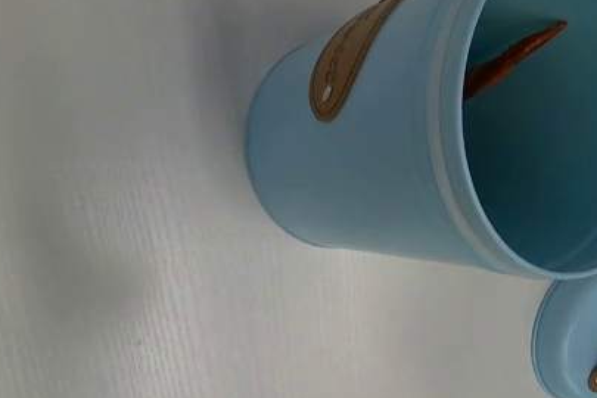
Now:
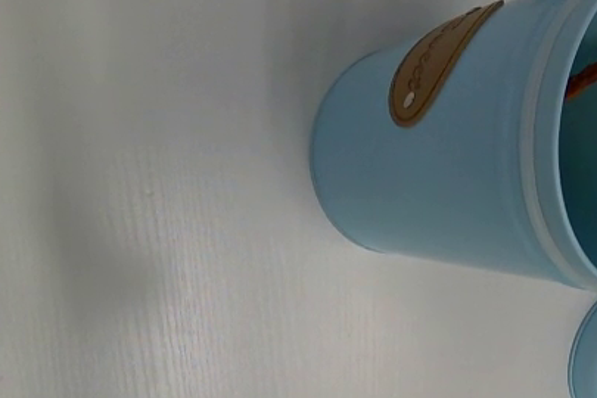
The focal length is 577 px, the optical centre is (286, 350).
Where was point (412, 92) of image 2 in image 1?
[329, 85]
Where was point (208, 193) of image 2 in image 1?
[142, 201]
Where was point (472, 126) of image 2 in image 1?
[384, 117]
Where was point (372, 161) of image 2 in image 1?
[300, 158]
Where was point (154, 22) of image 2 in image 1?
[68, 30]
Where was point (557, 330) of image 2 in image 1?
[517, 313]
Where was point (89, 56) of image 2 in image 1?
[2, 70]
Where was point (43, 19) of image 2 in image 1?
out of view
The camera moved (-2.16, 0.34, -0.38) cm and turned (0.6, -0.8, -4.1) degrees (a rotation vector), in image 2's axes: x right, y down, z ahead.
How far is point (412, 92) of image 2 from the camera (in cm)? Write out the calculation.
Same point in image 1: (329, 85)
Lens distortion: small
Corrected for the turn = (329, 85) rotated by (-0.6, 0.8, 4.1) degrees = (355, 96)
Disparity in x = 355 - 412 = -57 px
Pixels from centre = 355 - 286 = 69 px
Depth = (focal length · move right - pixels from centre · move ahead) / disparity = (577 · (-2.16) - 69 · (-0.38)) / (-57) = (-1246.32 - (-26.22)) / (-57) = -1220.1 / (-57) = 21.4 cm
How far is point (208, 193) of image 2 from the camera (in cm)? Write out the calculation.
Same point in image 1: (142, 201)
Lens distortion: small
Corrected for the turn = (142, 201) rotated by (-0.6, 0.8, 4.1) degrees = (162, 198)
Disparity in x = 162 - 208 = -46 px
Pixels from centre = 162 - 286 = -124 px
Depth = (focal length · move right - pixels from centre · move ahead) / disparity = (577 · (-2.16) - (-124) · (-0.38)) / (-46) = (-1246.32 - 47.12) / (-46) = -1293.44 / (-46) = 28.1 cm
